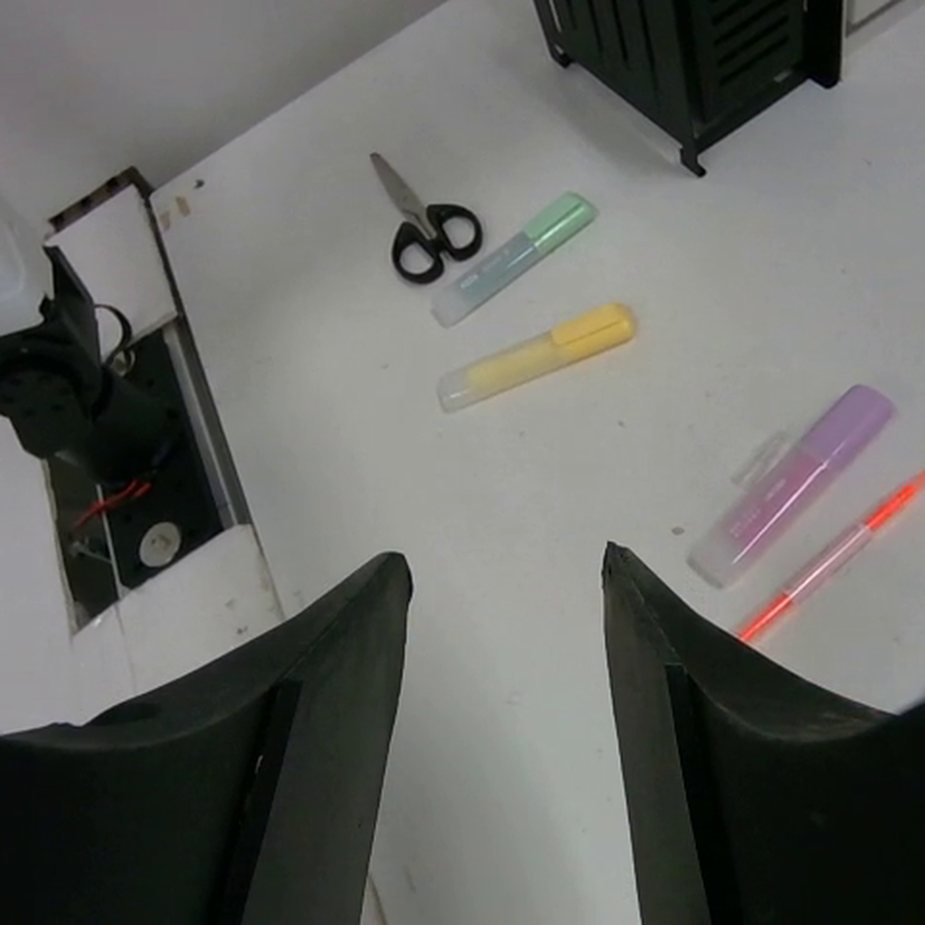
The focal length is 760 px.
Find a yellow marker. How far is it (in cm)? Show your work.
Pixel: (607, 326)
Edges: (440, 396), (632, 316)
Size in the image = sqrt((632 - 440)^2 + (396 - 316)^2) = 208 px
Real size: about 12.0 cm
Depth = focal length * real size / size in the image = 760 * 12.0 / 208 = 43.8 cm
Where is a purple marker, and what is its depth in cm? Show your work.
Pixel: (773, 502)
Edges: (702, 574), (882, 394)
Size in the image = sqrt((882 - 702)^2 + (574 - 394)^2) = 255 px
Real size: about 12.1 cm
Depth = focal length * real size / size in the image = 760 * 12.1 / 255 = 36.1 cm
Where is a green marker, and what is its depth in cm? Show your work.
Pixel: (573, 212)
Edges: (436, 315), (587, 201)
Size in the image = sqrt((587 - 436)^2 + (315 - 201)^2) = 189 px
Real size: about 11.9 cm
Depth = focal length * real size / size in the image = 760 * 11.9 / 189 = 47.9 cm
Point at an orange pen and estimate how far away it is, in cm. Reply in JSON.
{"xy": [860, 534], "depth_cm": 34.2}
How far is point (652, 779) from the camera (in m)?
0.093
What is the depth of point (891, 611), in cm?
32.8
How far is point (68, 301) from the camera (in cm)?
41.1
